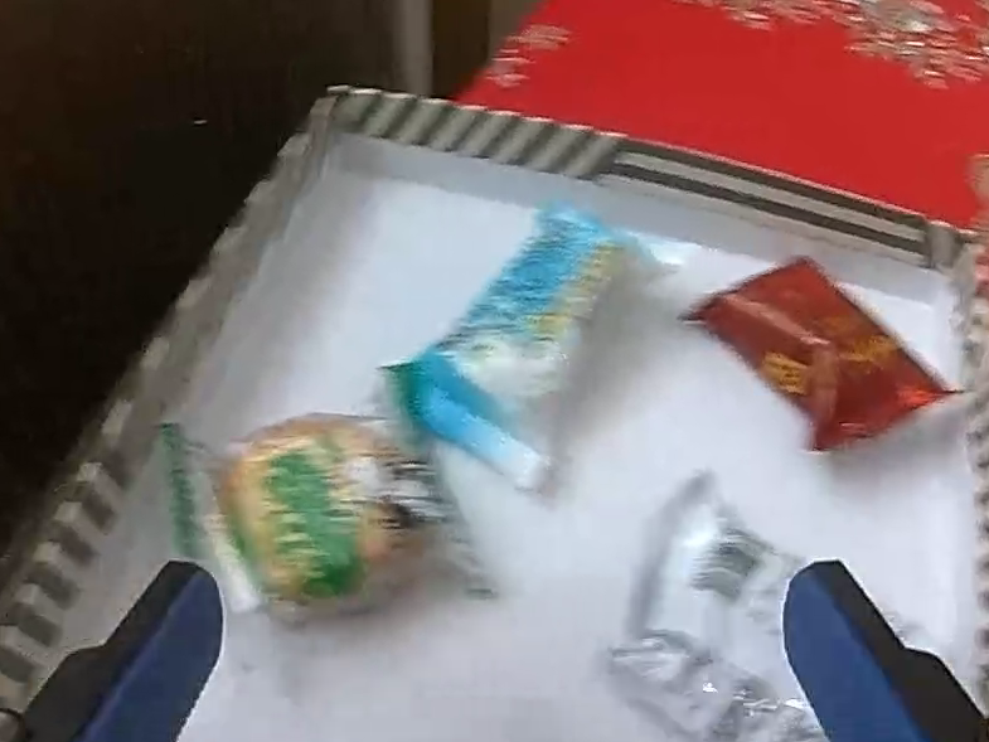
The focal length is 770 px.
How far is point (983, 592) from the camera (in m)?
0.165
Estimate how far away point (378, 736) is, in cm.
16.2
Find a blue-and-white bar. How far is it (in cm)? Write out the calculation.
Location: (513, 334)
Edge pixels: (456, 451), (577, 210)
Apparent size = √((577 − 456)² + (451 − 210)²) = 270 px
True size ≈ 7.6 cm
Depth = focal length × true size ÷ apparent size = 770 × 7.6 ÷ 270 = 21.7 cm
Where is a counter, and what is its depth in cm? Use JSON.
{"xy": [828, 19], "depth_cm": 37.7}
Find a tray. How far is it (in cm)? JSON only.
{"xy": [985, 498], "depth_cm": 17.9}
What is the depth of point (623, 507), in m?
0.199
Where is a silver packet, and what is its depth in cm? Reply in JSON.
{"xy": [721, 655], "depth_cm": 15.8}
